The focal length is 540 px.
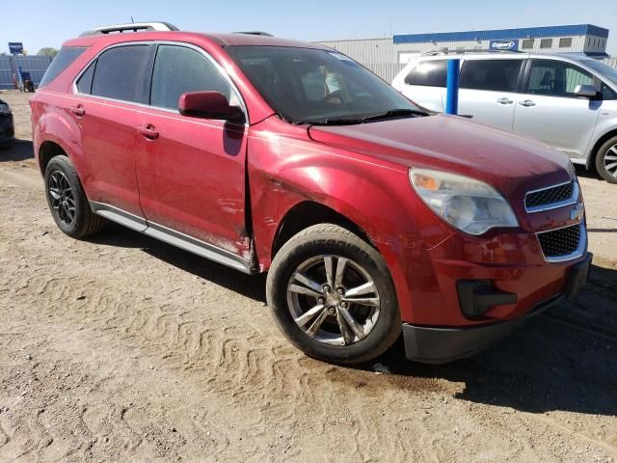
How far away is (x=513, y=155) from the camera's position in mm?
2975

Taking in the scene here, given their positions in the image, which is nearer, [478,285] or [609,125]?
[478,285]

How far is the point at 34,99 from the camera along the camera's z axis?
5.24 m

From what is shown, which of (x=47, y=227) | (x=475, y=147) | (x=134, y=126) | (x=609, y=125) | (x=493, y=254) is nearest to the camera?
(x=493, y=254)

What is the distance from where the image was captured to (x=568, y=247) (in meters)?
2.86

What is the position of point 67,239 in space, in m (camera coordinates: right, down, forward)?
(-2.35, 0.08, 5.26)

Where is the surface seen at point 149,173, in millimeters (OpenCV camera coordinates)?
(-1156, -425, 3941)

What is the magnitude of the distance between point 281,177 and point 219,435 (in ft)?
4.58

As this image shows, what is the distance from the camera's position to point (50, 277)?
437 cm

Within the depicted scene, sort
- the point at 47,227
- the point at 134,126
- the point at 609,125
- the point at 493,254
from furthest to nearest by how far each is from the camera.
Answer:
the point at 609,125 → the point at 47,227 → the point at 134,126 → the point at 493,254

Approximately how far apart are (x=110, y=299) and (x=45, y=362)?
876 mm

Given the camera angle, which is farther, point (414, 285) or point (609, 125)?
point (609, 125)

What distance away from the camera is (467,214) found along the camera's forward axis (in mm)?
2559

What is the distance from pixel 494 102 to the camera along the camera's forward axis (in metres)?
8.53

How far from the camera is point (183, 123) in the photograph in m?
3.65

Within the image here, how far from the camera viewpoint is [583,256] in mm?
2973

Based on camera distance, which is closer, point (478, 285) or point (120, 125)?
point (478, 285)

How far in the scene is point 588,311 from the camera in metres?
3.76

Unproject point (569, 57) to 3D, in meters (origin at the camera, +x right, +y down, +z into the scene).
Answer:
(3.95, -2.63, 8.19)

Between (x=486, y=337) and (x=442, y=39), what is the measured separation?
49296 mm

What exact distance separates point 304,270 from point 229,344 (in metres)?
0.72

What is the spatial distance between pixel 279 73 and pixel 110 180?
5.64ft

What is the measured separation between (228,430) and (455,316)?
1.22 meters
